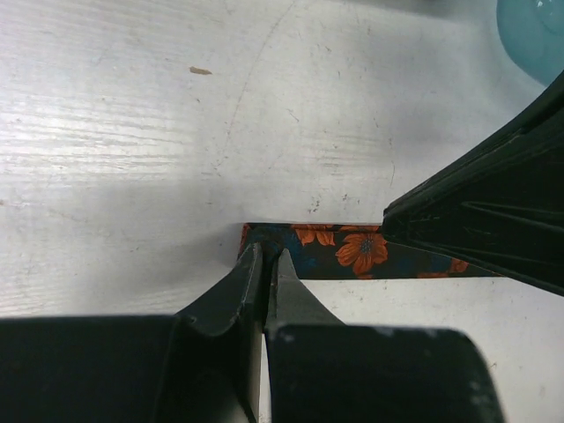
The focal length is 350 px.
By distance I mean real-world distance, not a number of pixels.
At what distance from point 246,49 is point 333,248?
0.14m

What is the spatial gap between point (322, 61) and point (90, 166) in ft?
0.52

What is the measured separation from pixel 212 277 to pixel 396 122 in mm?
177

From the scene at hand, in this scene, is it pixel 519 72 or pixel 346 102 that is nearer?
pixel 346 102

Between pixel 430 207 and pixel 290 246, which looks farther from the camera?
pixel 290 246

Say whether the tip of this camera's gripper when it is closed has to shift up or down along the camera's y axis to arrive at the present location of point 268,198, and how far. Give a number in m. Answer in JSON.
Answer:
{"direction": "up", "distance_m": 0.028}

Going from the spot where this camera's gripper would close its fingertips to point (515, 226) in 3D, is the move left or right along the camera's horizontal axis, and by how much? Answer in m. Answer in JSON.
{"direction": "right", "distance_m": 0.094}

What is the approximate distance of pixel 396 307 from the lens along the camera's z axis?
0.28m

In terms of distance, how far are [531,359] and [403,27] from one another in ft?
1.19

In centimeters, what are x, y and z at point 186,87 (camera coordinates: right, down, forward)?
(-5.4, -7.3, 19.8)

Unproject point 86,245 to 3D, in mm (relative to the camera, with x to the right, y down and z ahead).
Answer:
(-103, 16, 184)

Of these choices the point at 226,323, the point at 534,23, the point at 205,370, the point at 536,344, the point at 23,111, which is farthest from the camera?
the point at 536,344

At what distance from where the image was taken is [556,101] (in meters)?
0.12

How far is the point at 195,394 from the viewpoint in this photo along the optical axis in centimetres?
4.6

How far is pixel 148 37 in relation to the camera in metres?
0.19

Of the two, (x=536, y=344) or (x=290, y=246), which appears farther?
(x=536, y=344)

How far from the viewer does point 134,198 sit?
7.56 inches

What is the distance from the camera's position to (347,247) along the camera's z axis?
23.7cm

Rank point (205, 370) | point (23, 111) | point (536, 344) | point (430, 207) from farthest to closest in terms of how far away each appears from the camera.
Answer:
point (536, 344) → point (23, 111) → point (430, 207) → point (205, 370)

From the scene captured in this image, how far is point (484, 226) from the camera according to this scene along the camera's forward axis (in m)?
0.14

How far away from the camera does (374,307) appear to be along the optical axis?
0.888 ft

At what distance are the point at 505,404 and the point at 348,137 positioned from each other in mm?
331

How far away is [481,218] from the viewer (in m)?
0.13

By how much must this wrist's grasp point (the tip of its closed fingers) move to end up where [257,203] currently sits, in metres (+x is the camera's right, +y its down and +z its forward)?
(-0.009, -0.025, 0.073)

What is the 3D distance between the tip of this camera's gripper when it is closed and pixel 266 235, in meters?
0.07

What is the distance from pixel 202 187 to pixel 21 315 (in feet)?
0.37

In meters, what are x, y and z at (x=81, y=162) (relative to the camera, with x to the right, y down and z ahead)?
(-0.104, -0.028, 0.180)
